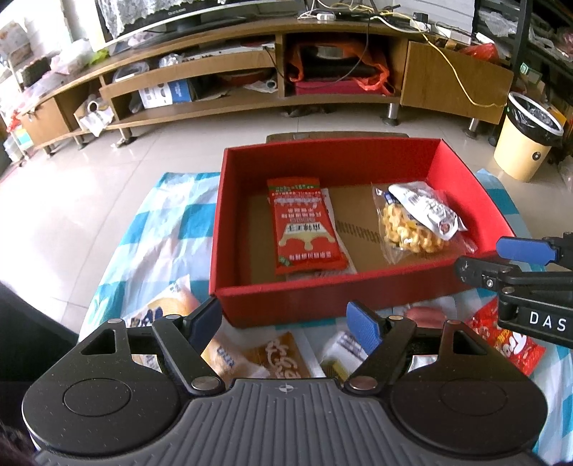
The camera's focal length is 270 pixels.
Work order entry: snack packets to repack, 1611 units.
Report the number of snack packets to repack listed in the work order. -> The work order lists 1611 units to repack.
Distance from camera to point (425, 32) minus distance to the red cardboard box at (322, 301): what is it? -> 36.8 centimeters
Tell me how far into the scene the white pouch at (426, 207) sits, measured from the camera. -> 24.6 centimeters
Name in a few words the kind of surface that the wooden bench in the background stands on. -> A pale tiled floor
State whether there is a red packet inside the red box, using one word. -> Yes
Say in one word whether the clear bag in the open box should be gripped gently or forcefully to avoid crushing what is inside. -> Gently
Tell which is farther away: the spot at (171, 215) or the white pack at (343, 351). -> the spot at (171, 215)
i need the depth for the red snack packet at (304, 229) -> 25.1 centimeters
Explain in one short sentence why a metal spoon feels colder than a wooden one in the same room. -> Metal conducts heat away from your hand faster than wood does.
